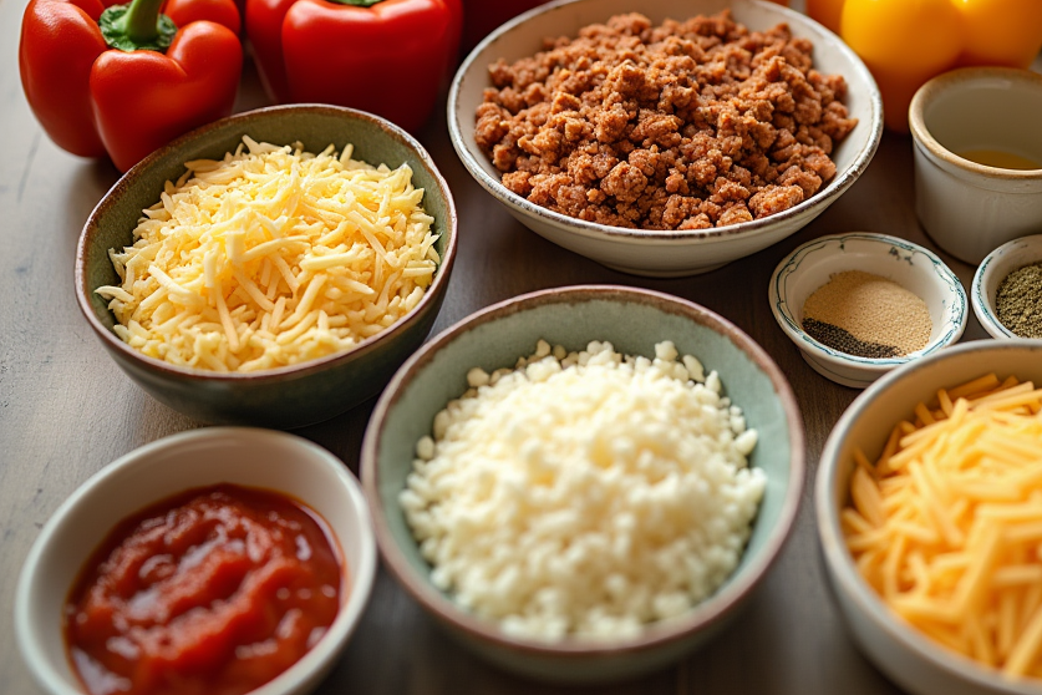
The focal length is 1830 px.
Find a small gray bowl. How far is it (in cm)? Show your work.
Pixel: (629, 336)
Opposite edges: (365, 477), (801, 439)
Apparent size = √((801 − 365)² + (477 − 439)²) = 438 px
Actual size ≈ 14.6 cm
Distance from the camera = focal length × actual size / apparent size = 1830 × 14.6 / 438 = 61.0 cm
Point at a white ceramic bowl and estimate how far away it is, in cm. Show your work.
Pixel: (643, 242)
Opposite edges: (447, 111), (877, 142)
Apparent size = √((877 − 447)² + (142 − 111)²) = 431 px
Actual size ≈ 16.7 cm
Distance from the camera = focal length × actual size / apparent size = 1830 × 16.7 / 431 = 70.9 cm
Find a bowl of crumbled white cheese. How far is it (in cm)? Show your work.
Pixel: (584, 477)
Opposite edges: (374, 512), (802, 444)
Apparent size = √((802 − 374)² + (512 − 444)²) = 433 px
Actual size ≈ 14.0 cm
Distance from the camera = focal length × actual size / apparent size = 1830 × 14.0 / 433 = 59.2 cm
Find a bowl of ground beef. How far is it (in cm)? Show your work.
Pixel: (666, 123)
Opposite edges: (447, 118), (880, 127)
Apparent size = √((880 − 447)² + (127 − 118)²) = 433 px
Actual size ≈ 16.7 cm
Distance from the camera = focal length × actual size / apparent size = 1830 × 16.7 / 433 = 70.6 cm
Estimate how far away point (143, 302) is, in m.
0.645
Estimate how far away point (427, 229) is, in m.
0.680
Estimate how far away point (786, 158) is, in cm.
70.0
